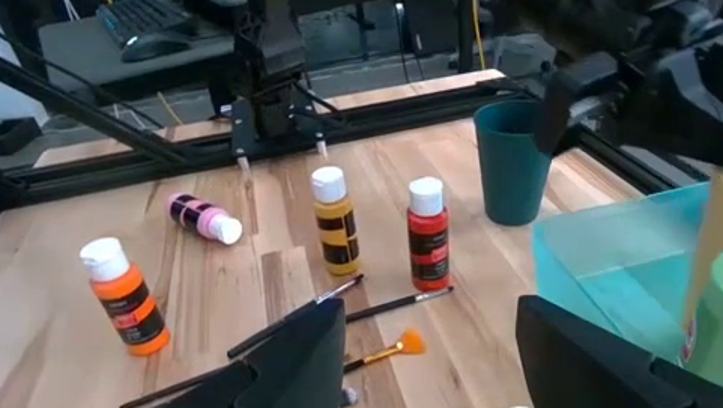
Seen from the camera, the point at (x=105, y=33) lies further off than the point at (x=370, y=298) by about 75 cm.
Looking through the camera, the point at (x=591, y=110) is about 26 cm away.
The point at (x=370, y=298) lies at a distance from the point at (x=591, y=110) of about 24 cm.
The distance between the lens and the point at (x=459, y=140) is 67 cm.
